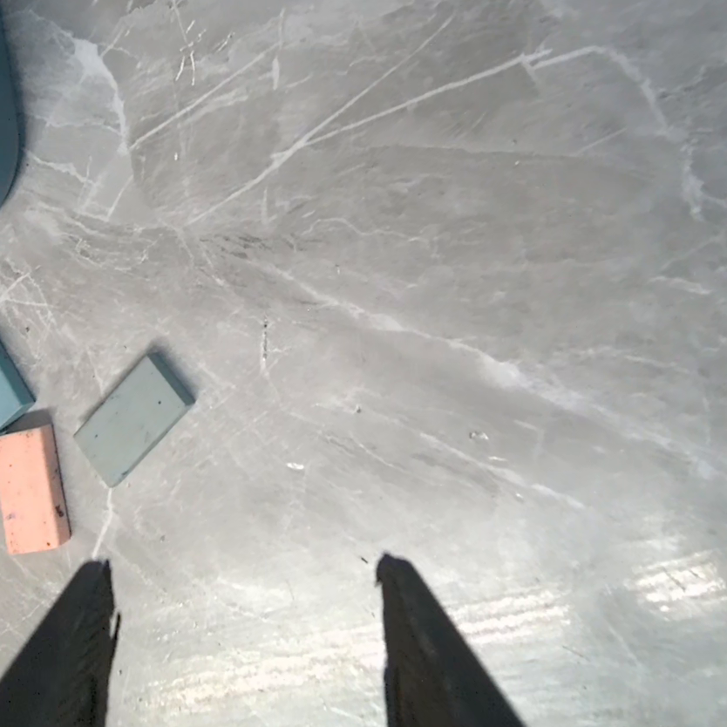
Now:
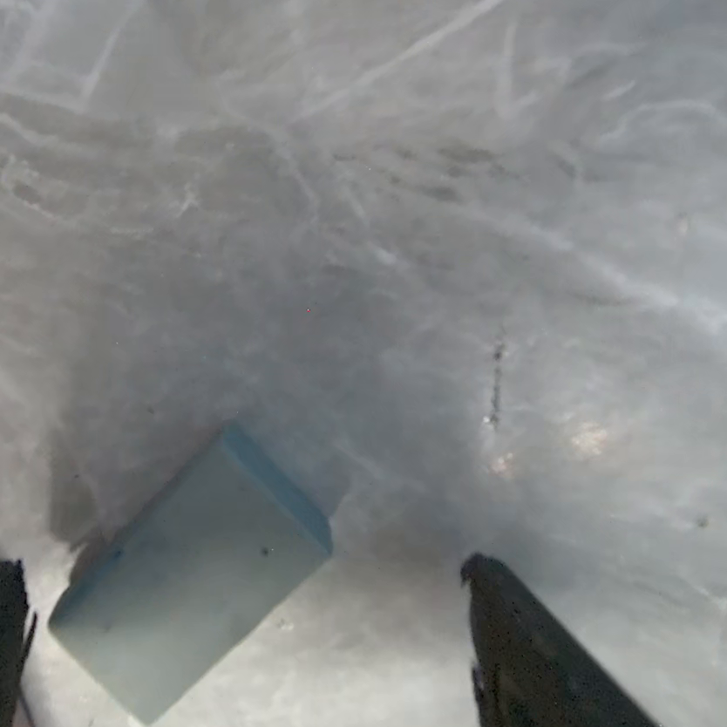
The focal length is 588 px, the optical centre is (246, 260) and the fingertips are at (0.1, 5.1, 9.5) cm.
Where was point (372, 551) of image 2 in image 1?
[214, 418]
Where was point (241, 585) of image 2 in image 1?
[149, 418]
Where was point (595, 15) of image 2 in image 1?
[297, 184]
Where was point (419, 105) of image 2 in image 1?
[232, 219]
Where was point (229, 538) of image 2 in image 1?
[145, 395]
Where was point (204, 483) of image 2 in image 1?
[139, 372]
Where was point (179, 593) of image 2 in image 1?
[124, 420]
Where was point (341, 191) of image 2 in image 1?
[202, 254]
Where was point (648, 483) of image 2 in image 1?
[332, 388]
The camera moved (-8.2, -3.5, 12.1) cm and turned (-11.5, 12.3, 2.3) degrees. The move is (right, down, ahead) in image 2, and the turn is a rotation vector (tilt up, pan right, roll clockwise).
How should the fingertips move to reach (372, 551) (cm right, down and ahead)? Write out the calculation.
In image 1: (214, 418)
Lens distortion: small
Corrected for the turn = (214, 418) rotated by (11.5, -12.3, -2.3) degrees = (91, 303)
Disparity in x = 91 - 372 = -281 px
Pixels from centre = 91 - 246 = -155 px
Depth = (focal length * move right - pixels from centre * move ahead) / disparity = (588 * (-8.2) - (-155) * 12.1) / (-281) = (-4821.6 - (-1875.5)) / (-281) = -2946.1 / (-281) = 10.5 cm
Right of the camera: about 2.2 cm
Down from the camera: about 4.9 cm
From the fingertips = (right, down, depth) - fingertips = (2.2, 4.9, 10.5) - (0.1, 5.1, 9.5) = (2.1, -0.2, 1.0) cm
Would closing now pinch that exact spot? maybe
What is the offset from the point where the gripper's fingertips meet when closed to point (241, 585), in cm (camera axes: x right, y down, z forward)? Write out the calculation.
In image 1: (149, 418)
Lens distortion: small
Corrected for the turn = (149, 418) rotated by (11.5, -12.3, -2.3) degrees = (22, 308)
Disparity in y = 308 - 585 = -277 px
Pixels from centre = 308 - 260 = 48 px
Depth = (focal length * move down - pixels from centre * move ahead) / disparity = (588 * (-3.5) - 48 * 12.1) / (-277) = (-2058 - 580.8) / (-277) = -2638.8 / (-277) = 9.5 cm
Right of the camera: about -0.1 cm
Down from the camera: about 4.9 cm
From the fingertips = (right, down, depth) - fingertips = (-0.1, 4.9, 9.5) - (0.1, 5.1, 9.5) = (-0.2, -0.2, 0.0) cm
Would closing now pinch that exact spot? yes
